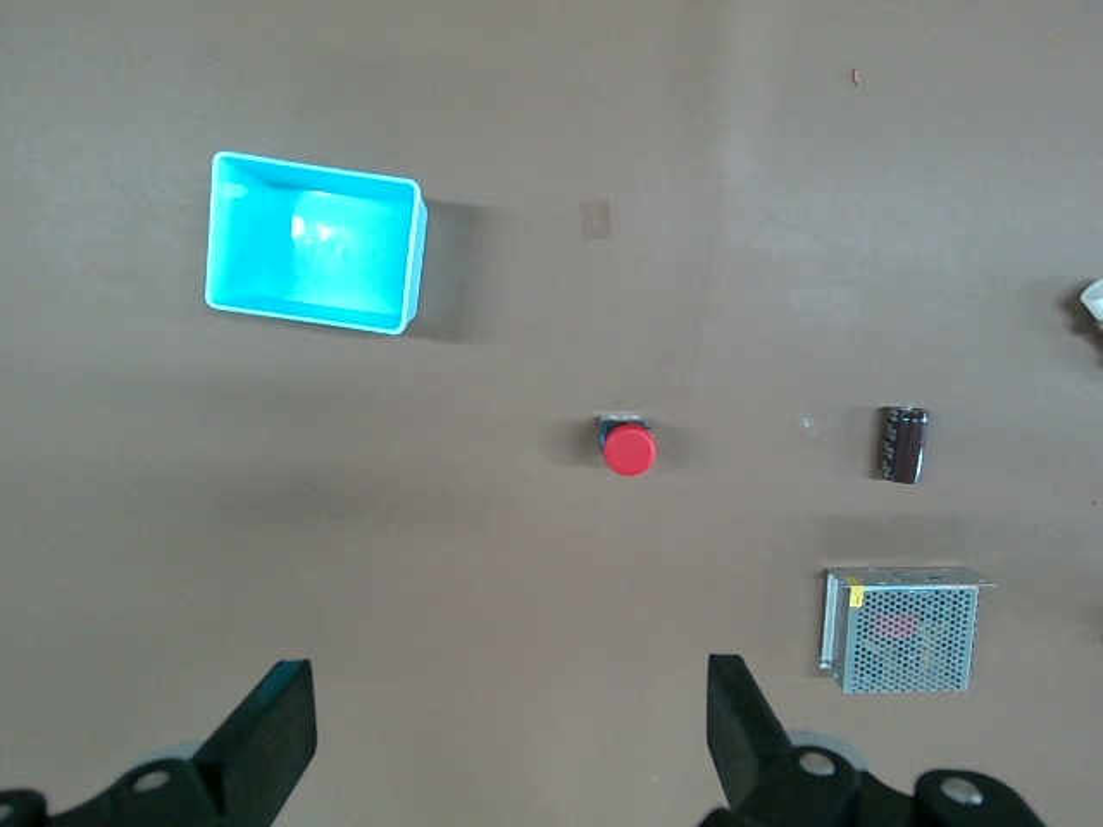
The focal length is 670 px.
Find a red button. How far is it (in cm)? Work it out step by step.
Location: (629, 443)
Edge pixels: (604, 449), (655, 449)
Span in the image = 655 − 604 = 51 px
Real span ≈ 3.8 cm
Depth = focal length × real span ÷ span in the image = 670 × 3.8 ÷ 51 = 49.9 cm
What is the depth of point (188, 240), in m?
0.534
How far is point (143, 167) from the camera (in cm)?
52.4
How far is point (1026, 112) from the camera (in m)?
0.525
